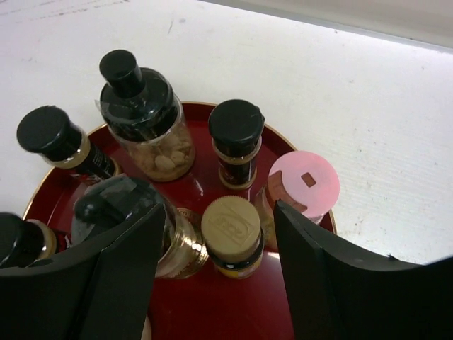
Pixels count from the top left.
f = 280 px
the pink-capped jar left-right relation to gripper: right
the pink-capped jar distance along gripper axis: 3.1 centimetres
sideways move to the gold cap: right by 0.6 centimetres
